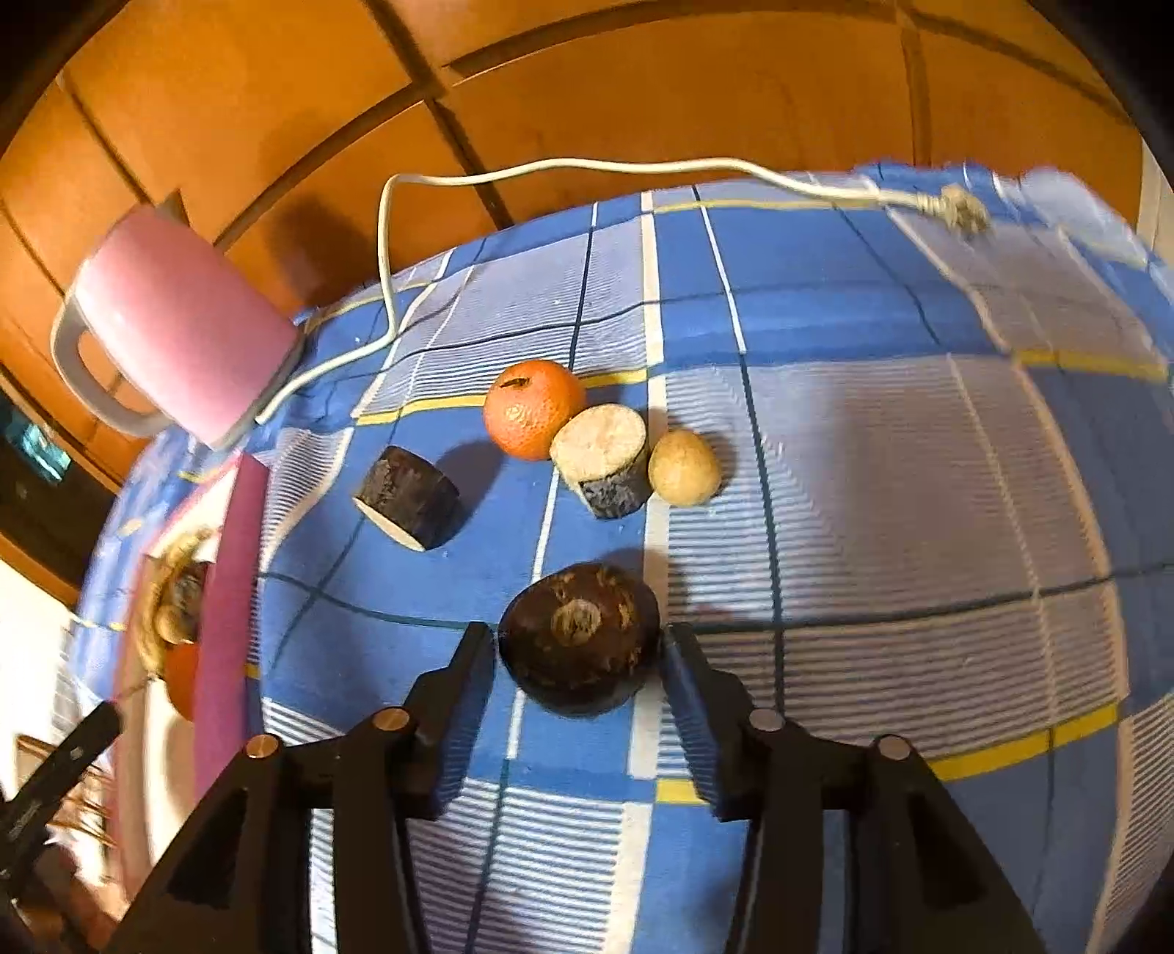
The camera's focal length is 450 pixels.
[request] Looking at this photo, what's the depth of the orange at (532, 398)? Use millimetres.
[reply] 152
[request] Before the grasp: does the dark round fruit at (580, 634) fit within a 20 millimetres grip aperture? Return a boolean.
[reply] False
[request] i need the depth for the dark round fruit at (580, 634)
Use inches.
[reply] 4.1
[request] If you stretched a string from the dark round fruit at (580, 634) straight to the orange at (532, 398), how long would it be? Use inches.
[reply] 3.3
